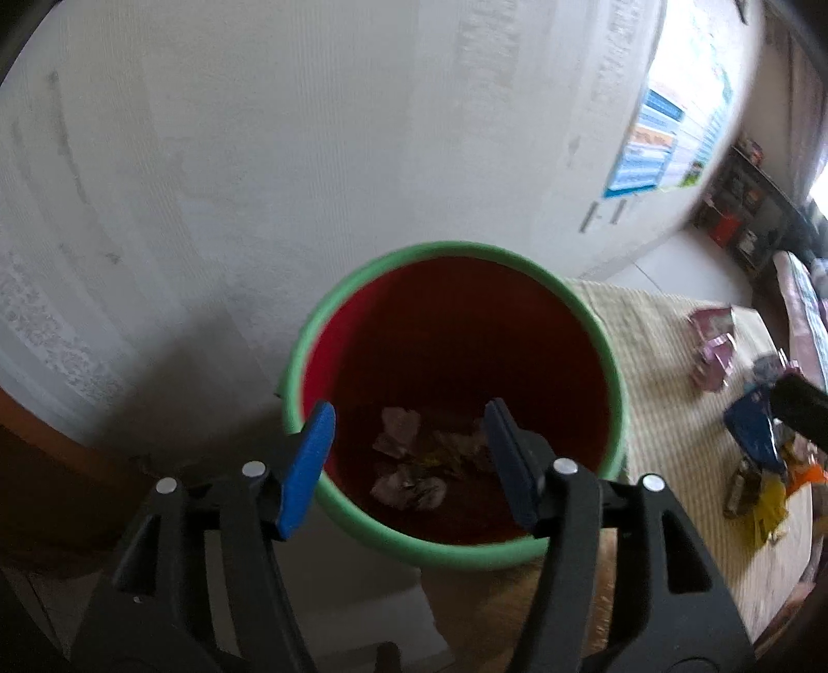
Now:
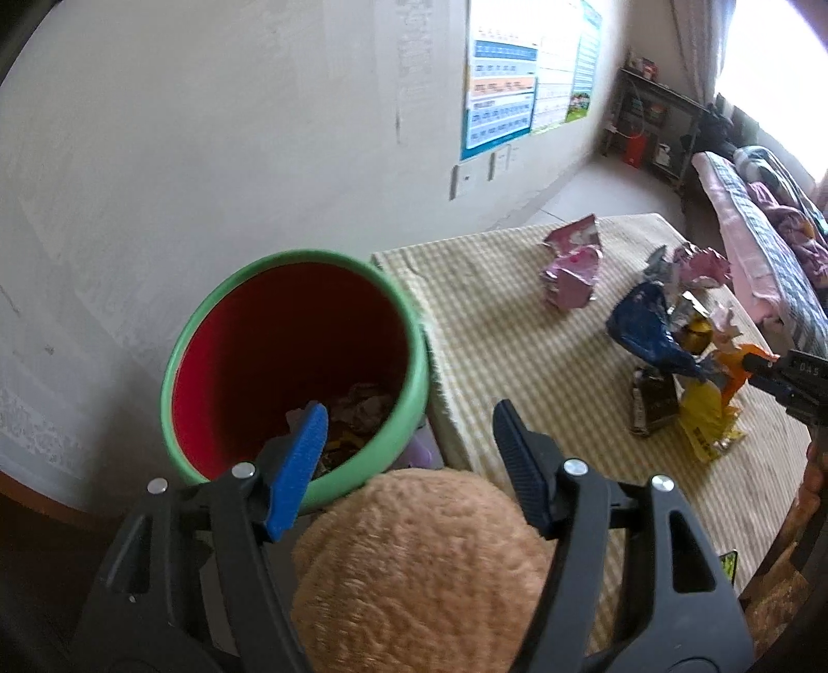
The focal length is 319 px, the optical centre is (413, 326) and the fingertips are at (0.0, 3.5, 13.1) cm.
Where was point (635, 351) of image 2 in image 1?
[743, 445]
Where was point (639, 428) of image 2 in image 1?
[730, 511]
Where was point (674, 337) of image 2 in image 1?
[774, 444]
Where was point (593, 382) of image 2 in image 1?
[710, 462]
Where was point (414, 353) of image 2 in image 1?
[621, 407]
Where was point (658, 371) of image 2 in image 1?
[756, 466]
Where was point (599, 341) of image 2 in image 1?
[717, 426]
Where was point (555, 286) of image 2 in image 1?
[701, 366]
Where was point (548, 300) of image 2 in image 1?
[692, 377]
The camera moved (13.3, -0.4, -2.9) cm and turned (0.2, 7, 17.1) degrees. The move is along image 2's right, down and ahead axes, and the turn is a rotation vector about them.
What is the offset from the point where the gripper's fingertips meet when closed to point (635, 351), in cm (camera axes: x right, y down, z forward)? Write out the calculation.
Match in image 1: (743, 445)
Lens distortion: too large to triangulate
Depth by eye ≈ 23.0 cm
Right of the camera ≈ 19.5 cm
Down from the camera ≈ 2.2 cm
Offset = (right, down, depth) - fingertips = (19.5, 2.2, 23.0) - (0.0, 3.5, 13.1) = (19.5, -1.3, 9.9) cm
Between the fingers? no
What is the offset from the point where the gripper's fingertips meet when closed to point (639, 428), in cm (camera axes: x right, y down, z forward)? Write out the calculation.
Match in image 1: (730, 511)
Lens distortion: too large to triangulate
Depth by eye ≈ 21.2 cm
Right of the camera ≈ 19.4 cm
Down from the camera ≈ 8.8 cm
Offset = (right, down, depth) - fingertips = (19.4, 8.8, 21.2) - (0.0, 3.5, 13.1) = (19.4, 5.3, 8.1) cm
Between the fingers? no
